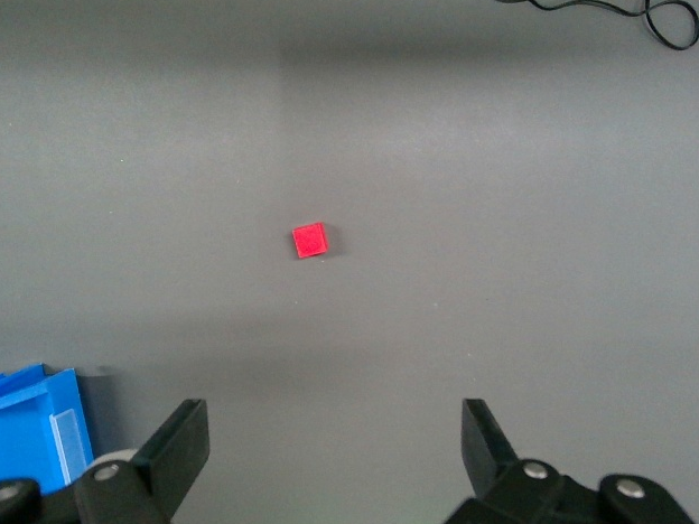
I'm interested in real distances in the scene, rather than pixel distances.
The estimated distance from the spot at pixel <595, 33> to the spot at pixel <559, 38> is 44 millimetres.
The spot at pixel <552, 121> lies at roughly 549 millimetres from the camera.
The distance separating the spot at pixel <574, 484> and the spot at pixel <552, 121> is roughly 541 millimetres.
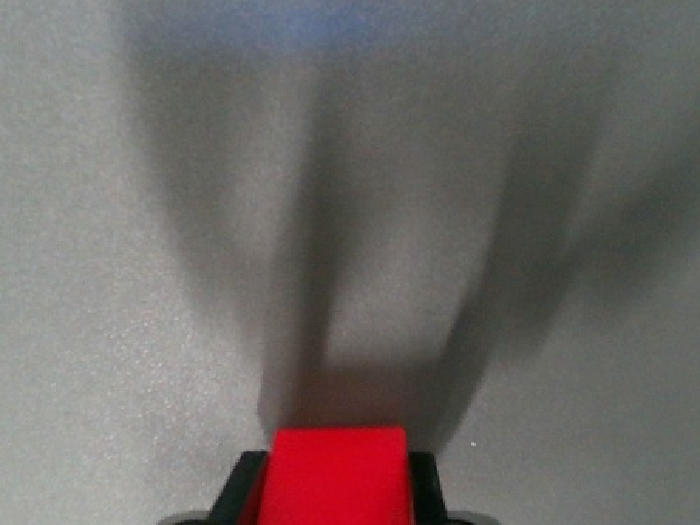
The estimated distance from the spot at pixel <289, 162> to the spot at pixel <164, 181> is 26 millimetres.
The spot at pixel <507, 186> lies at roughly 126 millimetres from the camera.
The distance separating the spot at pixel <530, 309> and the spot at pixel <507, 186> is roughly 32 millimetres.
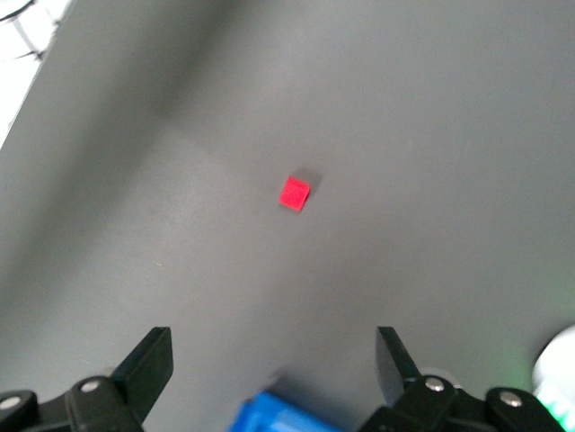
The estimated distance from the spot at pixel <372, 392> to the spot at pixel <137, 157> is 581 millimetres.
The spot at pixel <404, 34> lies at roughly 479 millimetres from the camera.
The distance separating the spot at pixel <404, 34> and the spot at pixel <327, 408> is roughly 645 millimetres.
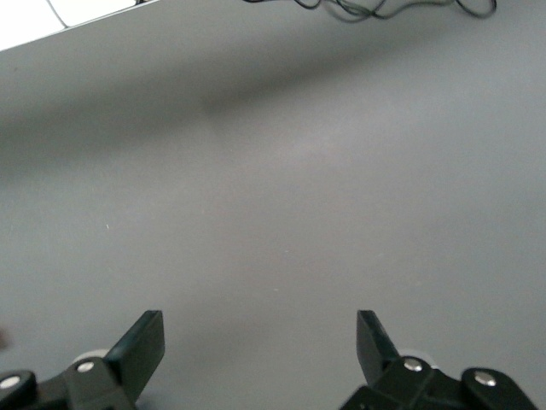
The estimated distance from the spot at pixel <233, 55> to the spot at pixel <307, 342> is 494 millimetres.
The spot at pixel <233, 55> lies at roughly 532 millimetres from the camera.
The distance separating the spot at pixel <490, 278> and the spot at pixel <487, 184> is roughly 168 millimetres.
